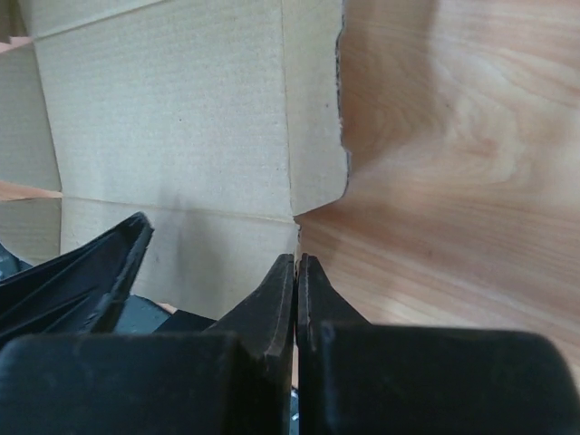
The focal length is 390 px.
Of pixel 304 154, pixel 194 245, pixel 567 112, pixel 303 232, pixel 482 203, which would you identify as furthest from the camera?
pixel 194 245

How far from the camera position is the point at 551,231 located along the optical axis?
12.4cm

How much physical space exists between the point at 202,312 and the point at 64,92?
14.2cm

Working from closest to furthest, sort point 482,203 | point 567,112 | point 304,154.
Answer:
point 567,112 < point 482,203 < point 304,154

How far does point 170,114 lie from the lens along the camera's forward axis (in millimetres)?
180

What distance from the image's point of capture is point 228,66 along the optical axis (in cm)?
15.6

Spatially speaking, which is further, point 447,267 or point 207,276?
point 207,276

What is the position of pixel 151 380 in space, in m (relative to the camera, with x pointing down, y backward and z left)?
(0.013, -0.032, 0.011)

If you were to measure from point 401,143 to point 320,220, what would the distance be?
5.1 centimetres

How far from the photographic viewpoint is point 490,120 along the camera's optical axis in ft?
0.392

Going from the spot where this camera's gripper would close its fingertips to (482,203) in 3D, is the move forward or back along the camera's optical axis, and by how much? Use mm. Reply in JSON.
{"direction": "back", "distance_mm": 18}

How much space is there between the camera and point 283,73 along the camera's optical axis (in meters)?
0.145

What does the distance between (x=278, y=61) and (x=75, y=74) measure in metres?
0.126

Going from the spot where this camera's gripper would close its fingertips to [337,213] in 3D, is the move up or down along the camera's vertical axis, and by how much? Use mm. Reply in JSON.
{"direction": "up", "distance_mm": 19}

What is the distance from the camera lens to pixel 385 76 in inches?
5.15

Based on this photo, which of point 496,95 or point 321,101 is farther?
point 321,101

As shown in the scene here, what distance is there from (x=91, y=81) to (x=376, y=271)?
0.172m

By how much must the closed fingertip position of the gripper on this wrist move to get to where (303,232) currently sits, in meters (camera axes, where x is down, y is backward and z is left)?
(-0.010, -0.030, -0.010)

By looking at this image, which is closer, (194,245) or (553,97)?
(553,97)

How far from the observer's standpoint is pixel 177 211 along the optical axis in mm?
199

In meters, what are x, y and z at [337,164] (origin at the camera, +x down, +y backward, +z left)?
(-0.020, -0.147, -0.018)

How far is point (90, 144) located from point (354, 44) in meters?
0.160

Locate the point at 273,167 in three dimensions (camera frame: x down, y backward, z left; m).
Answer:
(-0.021, -0.161, 0.007)

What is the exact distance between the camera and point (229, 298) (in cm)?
19.8

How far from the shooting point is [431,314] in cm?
16.2

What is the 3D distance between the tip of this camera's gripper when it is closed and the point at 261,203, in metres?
0.032

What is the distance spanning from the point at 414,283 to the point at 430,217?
0.032 m
